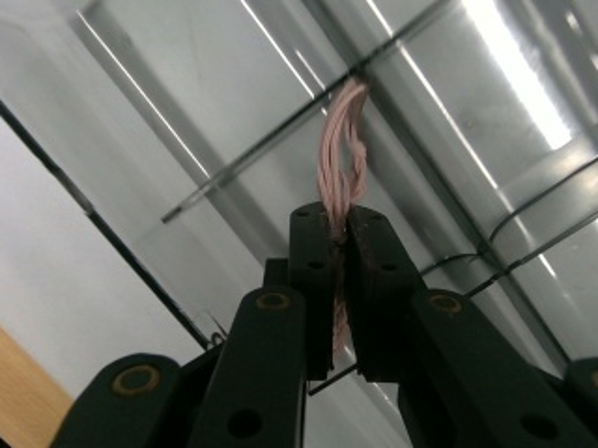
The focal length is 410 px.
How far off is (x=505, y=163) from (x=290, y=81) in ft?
0.209

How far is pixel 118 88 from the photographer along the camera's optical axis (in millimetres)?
114

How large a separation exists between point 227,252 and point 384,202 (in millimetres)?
50

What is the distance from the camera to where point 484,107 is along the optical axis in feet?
0.357

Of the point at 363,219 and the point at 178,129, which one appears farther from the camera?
the point at 178,129

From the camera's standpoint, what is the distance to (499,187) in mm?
114

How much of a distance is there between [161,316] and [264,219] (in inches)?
1.90

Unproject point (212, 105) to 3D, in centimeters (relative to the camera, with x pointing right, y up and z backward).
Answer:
(-2.4, 3.3, -11.4)

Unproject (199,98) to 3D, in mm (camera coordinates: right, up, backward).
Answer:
(-28, 35, -113)

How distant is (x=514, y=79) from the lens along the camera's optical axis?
0.349 feet

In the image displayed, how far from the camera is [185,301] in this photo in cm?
13.0

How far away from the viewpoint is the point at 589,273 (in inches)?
4.67

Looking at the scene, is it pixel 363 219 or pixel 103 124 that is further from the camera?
pixel 103 124

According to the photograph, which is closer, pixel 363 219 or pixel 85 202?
pixel 363 219

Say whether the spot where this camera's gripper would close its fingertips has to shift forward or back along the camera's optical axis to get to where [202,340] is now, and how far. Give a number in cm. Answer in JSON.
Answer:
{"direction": "forward", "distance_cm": 2.2}

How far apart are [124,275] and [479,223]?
0.361 feet

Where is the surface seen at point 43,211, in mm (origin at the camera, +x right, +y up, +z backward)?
(-79, 4, -126)

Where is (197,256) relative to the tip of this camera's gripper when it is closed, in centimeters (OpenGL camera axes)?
(-4.1, -0.4, -1.4)

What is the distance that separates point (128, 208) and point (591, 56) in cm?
13.5

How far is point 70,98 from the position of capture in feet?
0.382

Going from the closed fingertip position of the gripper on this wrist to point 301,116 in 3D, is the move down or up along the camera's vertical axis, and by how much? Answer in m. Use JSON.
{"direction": "up", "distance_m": 0.036}

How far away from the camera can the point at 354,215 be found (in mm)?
97

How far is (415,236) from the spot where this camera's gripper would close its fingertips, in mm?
26

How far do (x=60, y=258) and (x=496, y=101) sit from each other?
13.8 centimetres

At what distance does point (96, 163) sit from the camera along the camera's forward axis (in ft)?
0.397
